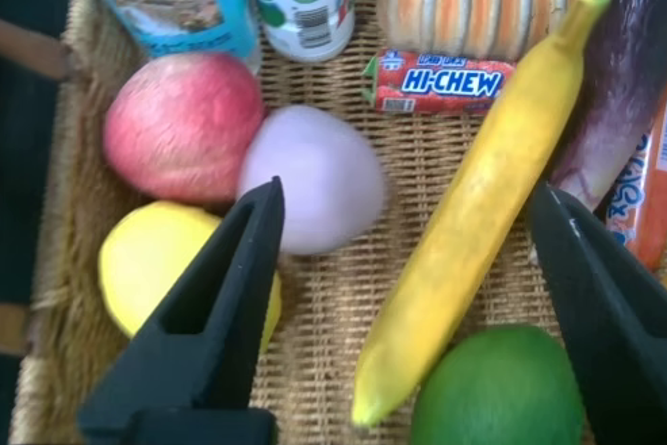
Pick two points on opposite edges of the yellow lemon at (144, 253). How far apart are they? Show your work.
Actual span ≈ 4.7 cm
Edges: (105, 305), (182, 205)
Span in the image = sqrt((182 - 105)^2 + (305 - 205)^2) = 126 px
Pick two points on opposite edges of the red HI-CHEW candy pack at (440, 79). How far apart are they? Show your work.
Actual span ≈ 2.8 cm
Edges: (438, 111), (443, 57)
Span in the image = sqrt((443 - 438)^2 + (111 - 57)^2) = 54 px
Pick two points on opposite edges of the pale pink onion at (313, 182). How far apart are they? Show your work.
Actual span ≈ 6.3 cm
Edges: (264, 123), (357, 234)
Span in the image = sqrt((357 - 264)^2 + (234 - 123)^2) = 145 px
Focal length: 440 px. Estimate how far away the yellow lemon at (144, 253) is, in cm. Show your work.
Distance = focal length * actual span / span in the image = 440 * 4.7 / 126 = 16.4 cm
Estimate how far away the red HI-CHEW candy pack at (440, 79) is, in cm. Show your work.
Distance = focal length * actual span / span in the image = 440 * 2.8 / 54 = 22.8 cm
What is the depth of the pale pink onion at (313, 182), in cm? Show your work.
Distance = focal length * actual span / span in the image = 440 * 6.3 / 145 = 19.1 cm
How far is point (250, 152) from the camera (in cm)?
18.4
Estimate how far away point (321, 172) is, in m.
0.181
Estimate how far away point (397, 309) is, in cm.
19.4
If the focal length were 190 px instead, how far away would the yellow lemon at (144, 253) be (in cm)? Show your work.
Distance = focal length * actual span / span in the image = 190 * 4.7 / 126 = 7.1 cm
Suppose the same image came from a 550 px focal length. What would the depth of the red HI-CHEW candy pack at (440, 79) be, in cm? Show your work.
Distance = focal length * actual span / span in the image = 550 * 2.8 / 54 = 28.5 cm
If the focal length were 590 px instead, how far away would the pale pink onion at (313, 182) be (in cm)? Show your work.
Distance = focal length * actual span / span in the image = 590 * 6.3 / 145 = 25.6 cm
